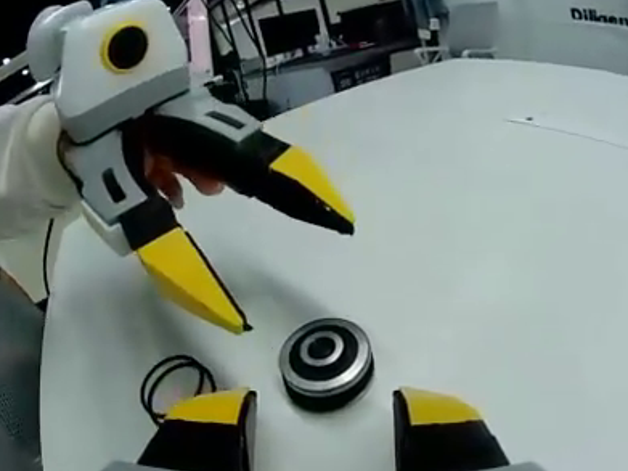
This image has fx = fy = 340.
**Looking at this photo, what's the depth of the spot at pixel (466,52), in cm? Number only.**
163.4

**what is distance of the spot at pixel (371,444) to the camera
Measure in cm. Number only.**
11.7

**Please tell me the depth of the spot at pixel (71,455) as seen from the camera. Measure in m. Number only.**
0.127

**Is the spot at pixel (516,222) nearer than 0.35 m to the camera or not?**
yep

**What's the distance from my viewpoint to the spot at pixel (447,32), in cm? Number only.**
191.6

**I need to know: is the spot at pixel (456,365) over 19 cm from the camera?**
nope

